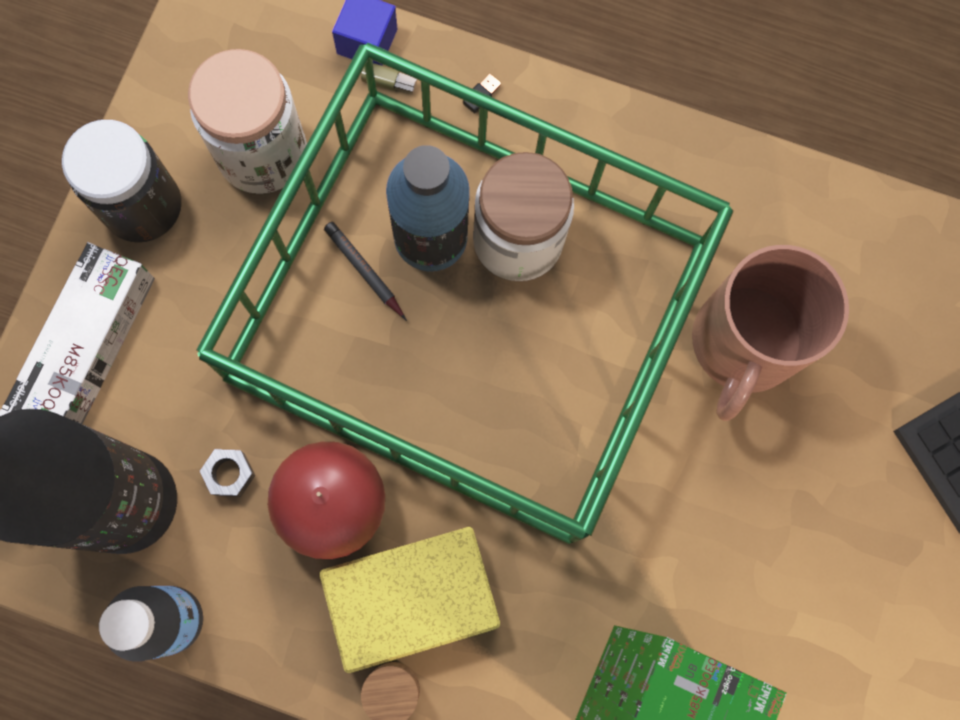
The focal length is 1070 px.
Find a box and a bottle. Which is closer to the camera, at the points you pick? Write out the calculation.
Box: at (81, 335), depth: about 77.1 cm
Bottle: at (151, 622), depth: about 66.8 cm
Comparison: 66.8 < 77.1
Closer to the camera: bottle
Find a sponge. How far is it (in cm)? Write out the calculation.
Position in the image: (409, 599)
Opposite edges: (332, 622), (486, 577)
Apparent span = sqrt((486 - 332)^2 + (622 - 577)^2) = 160 px
Physical span: about 11.0 cm
Distance = focal length * physical span / apparent span = 1070 * 11.0 / 160 = 73.6 cm
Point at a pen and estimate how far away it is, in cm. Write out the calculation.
Position in the image: (363, 267)
Opposite edges: (327, 224), (406, 320)
Apparent span = sqrt((406 - 327)^2 + (320 - 224)^2) = 124 px
Physical span: about 9.6 cm
Distance = focal length * physical span / apparent span = 1070 * 9.6 / 124 = 82.8 cm
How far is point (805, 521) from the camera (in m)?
0.794
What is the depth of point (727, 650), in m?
0.774
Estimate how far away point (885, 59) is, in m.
1.825
